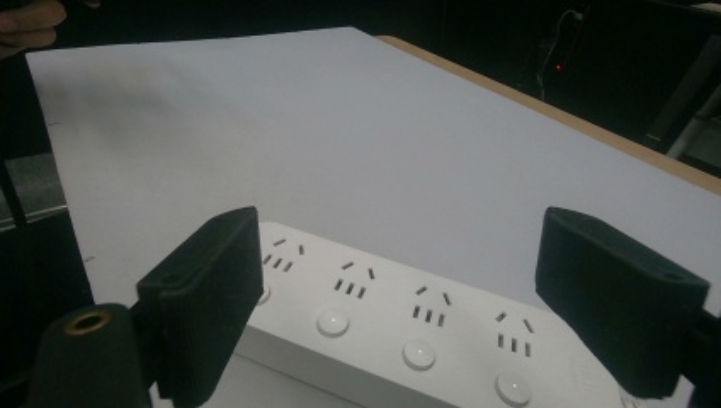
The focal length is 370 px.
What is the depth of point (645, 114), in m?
1.465
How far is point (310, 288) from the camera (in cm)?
19.0
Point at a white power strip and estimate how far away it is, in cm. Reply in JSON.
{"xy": [393, 335], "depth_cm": 17.4}
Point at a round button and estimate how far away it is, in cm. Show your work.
Location: (419, 354)
Edges: (403, 355), (434, 355)
Size in the image = 434 - 403 = 31 px
Real size ≈ 1.4 cm
Distance from the camera = focal length × real size / size in the image = 370 × 1.4 / 31 = 16.7 cm
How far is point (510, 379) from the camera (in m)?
0.162
